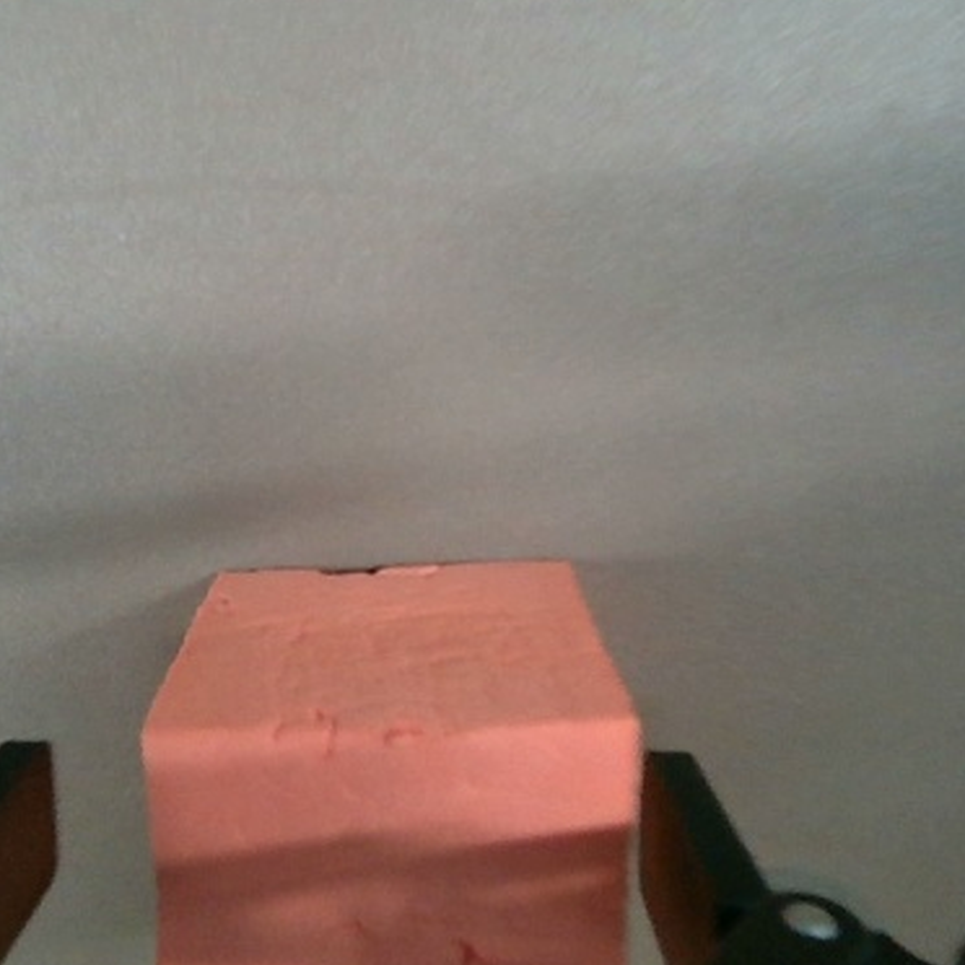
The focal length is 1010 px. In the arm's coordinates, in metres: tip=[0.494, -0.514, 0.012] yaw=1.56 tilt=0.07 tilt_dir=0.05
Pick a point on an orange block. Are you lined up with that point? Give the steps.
Orange block: at (393, 808)
Where the gripper would land: (349, 808)
Error right in the picture: about 0.009 m
Error up in the picture: about 0.025 m
Picture right, in the arm's axes = (cos(yaw), sin(yaw)) = (cos(1.56), sin(1.56)) = (0.011, 1.000)
Picture up, in the arm's axes = (-sin(yaw), cos(yaw)) = (-1.000, 0.011)
Move = error right * picture right + error up * picture up = 0.009 * (0.011, 1.000) + 0.025 * (-1.000, 0.011) = (-0.025, 0.009) m
Goal = tip + move = (0.494, -0.514) + (-0.025, 0.009) = (0.469, -0.505) m
Distance to move = sqrt((-0.025)^2 + 0.009^2) = 0.027 m
Lined up (within 0.02 m)? 0.027 >= 0.02, so no
